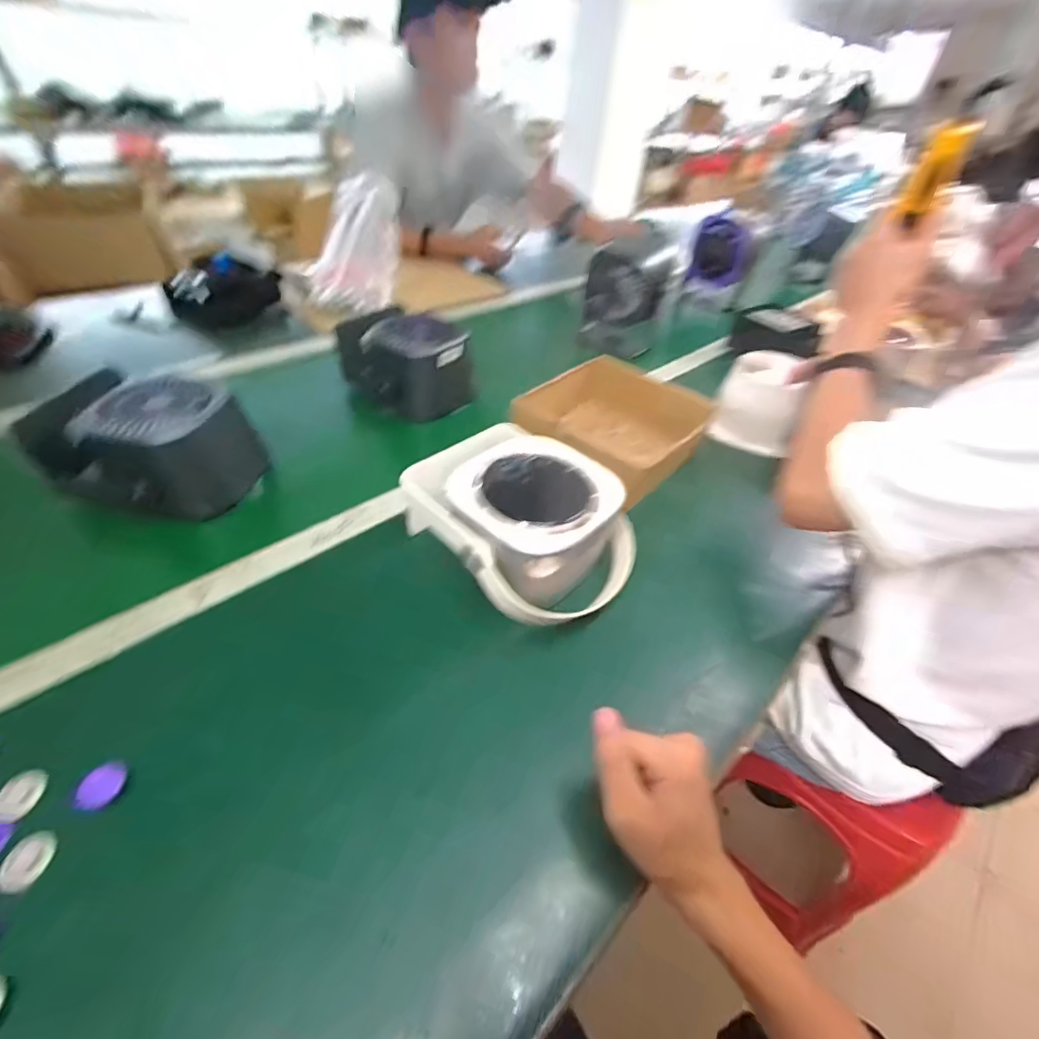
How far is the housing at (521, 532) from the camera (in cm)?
46.7
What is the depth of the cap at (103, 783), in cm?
32.1
